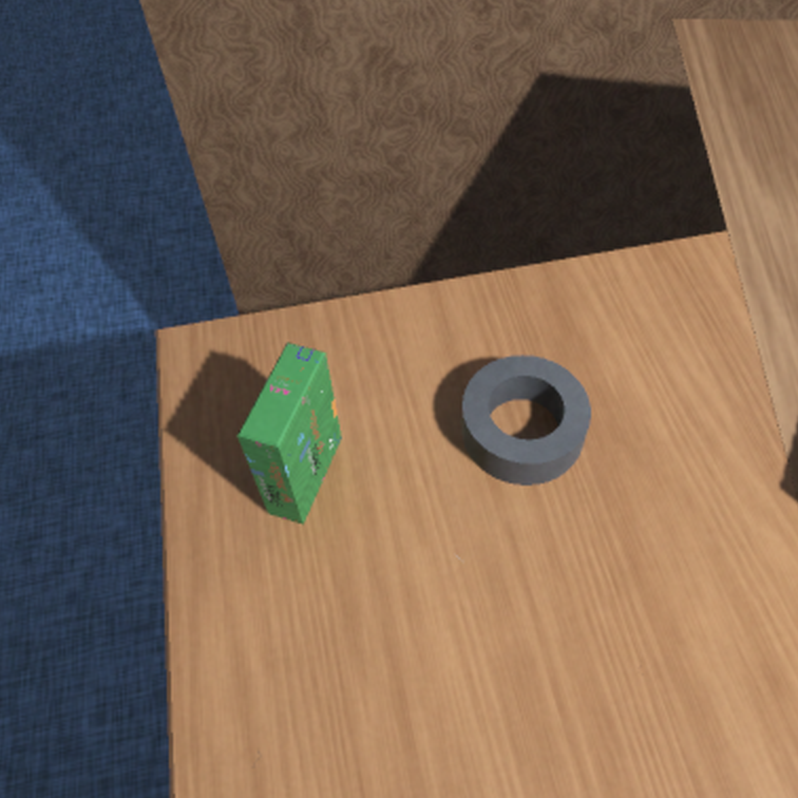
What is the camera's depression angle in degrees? 57 degrees
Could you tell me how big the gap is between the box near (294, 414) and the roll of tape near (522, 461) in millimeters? 52mm
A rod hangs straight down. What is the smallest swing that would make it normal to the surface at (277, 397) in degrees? 0 degrees
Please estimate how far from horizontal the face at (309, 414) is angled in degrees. 90 degrees
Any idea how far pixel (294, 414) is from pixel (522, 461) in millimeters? 96mm
